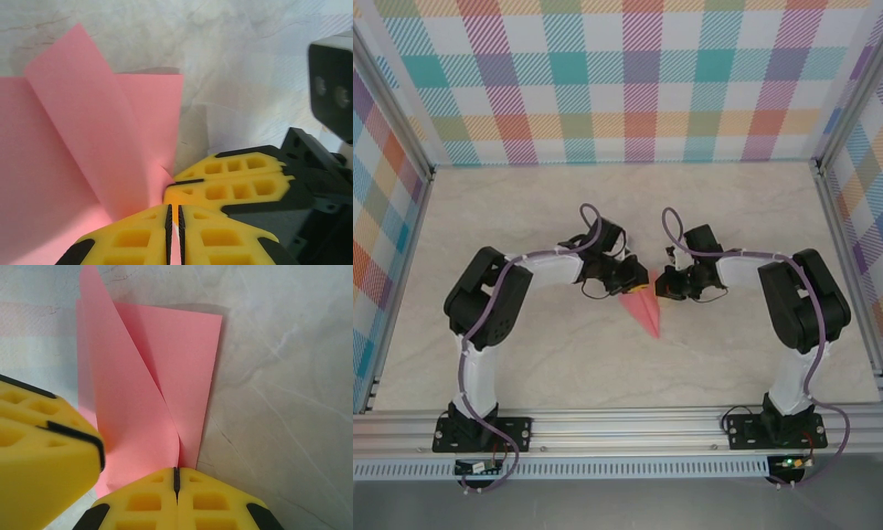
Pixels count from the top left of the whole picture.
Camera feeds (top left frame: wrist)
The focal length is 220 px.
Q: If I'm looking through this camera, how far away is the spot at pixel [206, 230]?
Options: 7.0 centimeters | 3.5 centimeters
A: 7.0 centimeters
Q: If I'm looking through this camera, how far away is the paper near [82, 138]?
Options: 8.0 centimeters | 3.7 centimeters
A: 8.0 centimeters
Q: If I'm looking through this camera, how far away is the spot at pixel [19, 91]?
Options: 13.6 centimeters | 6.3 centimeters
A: 6.3 centimeters
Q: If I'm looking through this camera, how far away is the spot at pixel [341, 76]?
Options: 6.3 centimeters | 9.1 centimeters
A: 9.1 centimeters
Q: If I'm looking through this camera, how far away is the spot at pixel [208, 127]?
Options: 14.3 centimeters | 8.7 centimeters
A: 14.3 centimeters
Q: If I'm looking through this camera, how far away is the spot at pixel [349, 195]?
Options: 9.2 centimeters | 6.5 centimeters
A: 9.2 centimeters
